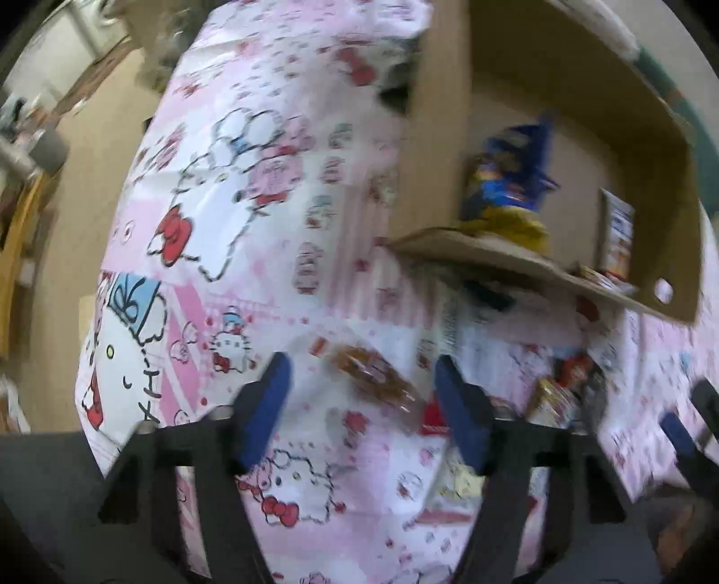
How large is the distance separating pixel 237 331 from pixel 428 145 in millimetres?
135

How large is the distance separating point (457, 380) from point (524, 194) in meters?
0.107

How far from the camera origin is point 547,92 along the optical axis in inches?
6.14

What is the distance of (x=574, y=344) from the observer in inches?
6.91

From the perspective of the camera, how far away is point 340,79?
0.628 feet

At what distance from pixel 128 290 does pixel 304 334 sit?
12.8cm

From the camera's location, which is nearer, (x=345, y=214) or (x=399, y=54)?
(x=345, y=214)

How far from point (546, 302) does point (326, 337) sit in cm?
15.8

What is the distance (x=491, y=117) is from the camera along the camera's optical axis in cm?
16.9

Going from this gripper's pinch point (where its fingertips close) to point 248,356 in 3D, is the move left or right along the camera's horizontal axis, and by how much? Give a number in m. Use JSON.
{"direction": "left", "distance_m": 0.063}

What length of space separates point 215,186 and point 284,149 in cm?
5.5

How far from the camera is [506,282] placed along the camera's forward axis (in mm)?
144

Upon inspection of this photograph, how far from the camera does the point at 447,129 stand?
79mm

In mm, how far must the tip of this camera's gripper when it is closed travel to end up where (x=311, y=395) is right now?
38

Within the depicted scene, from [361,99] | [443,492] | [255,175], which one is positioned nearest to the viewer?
[443,492]

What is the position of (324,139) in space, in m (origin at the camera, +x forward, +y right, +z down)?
(0.179, -0.027, -0.108)

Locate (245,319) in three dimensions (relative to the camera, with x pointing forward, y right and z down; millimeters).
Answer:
(145, -65, 17)

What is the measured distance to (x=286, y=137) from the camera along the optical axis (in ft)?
0.573

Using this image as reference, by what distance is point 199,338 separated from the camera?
14.0 centimetres

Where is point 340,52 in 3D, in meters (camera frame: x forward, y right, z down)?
(0.198, -0.021, -0.231)

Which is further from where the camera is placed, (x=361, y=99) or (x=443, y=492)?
(x=361, y=99)

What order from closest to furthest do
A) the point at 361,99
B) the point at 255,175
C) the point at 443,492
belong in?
1. the point at 443,492
2. the point at 255,175
3. the point at 361,99

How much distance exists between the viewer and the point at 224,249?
14.9cm

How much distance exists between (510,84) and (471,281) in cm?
18.6

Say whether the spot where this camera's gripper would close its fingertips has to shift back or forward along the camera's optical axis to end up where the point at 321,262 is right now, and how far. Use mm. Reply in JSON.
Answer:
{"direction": "forward", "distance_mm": 27}

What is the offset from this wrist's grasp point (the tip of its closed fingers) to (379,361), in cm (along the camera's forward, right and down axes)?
(1.0, 0.9, 0.4)

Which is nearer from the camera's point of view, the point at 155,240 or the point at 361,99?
the point at 155,240
